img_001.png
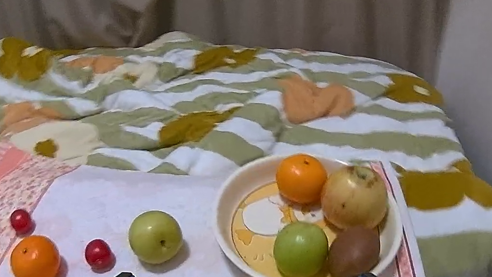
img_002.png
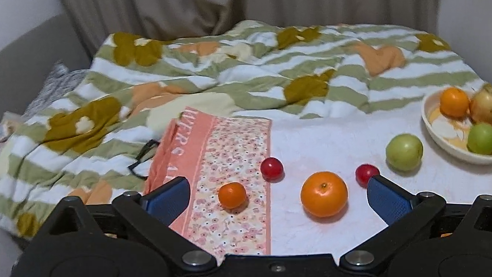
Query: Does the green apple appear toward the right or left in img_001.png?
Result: left
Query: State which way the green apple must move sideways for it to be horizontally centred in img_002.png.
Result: left
